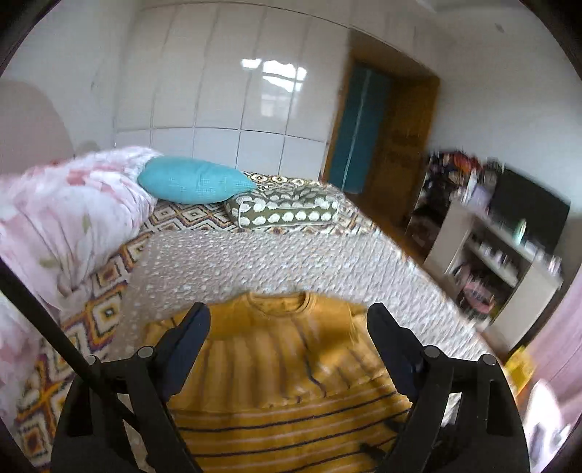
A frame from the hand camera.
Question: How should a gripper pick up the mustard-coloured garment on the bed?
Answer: Pinch a fold gently and lift slowly.

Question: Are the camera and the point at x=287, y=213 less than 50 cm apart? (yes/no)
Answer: No.

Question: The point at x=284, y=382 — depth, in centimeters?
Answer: Roughly 31.4 cm.

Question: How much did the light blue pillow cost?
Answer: Can't tell from the photo.

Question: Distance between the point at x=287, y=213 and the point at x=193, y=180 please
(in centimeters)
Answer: Roughly 35.0 cm.

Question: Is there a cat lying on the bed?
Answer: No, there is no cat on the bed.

